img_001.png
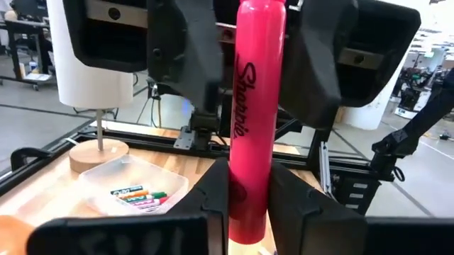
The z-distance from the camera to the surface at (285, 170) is 92 millimetres.
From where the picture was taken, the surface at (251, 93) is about 79 millimetres away.
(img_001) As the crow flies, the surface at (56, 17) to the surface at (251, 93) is 515 millimetres.
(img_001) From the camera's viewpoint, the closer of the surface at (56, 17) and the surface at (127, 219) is the surface at (127, 219).
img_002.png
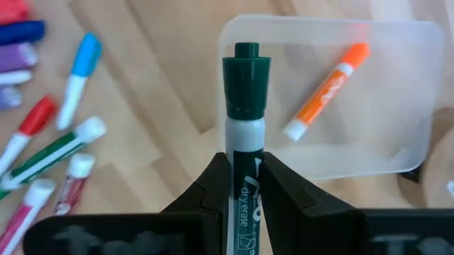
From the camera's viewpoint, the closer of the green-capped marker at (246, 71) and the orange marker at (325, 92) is the green-capped marker.
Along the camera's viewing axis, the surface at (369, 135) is 269 millimetres out.
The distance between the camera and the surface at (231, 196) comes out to 95 millimetres.
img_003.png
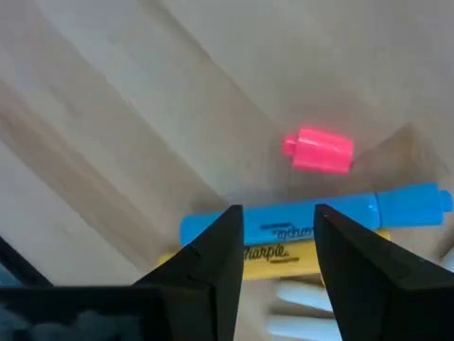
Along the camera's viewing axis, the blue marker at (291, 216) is 135 millimetres out.
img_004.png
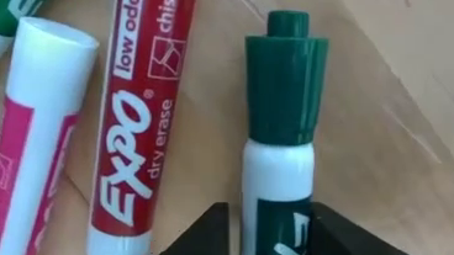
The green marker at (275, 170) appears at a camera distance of 80 millimetres.
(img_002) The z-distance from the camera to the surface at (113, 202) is 229 millimetres.
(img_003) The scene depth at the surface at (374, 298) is 64 millimetres.
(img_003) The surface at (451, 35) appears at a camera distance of 107 millimetres.
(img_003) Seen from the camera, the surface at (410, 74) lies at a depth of 115 millimetres.
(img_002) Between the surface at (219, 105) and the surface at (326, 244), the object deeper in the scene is the surface at (219, 105).
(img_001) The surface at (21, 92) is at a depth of 3147 millimetres.
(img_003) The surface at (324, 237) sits 92 millimetres from the camera.
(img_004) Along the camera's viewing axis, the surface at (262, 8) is 89 millimetres out.
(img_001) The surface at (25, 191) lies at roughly 460 millimetres from the camera.
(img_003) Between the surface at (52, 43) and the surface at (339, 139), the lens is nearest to the surface at (339, 139).
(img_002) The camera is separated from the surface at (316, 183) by 268 millimetres.
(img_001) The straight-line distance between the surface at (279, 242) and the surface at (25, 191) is 580 millimetres.
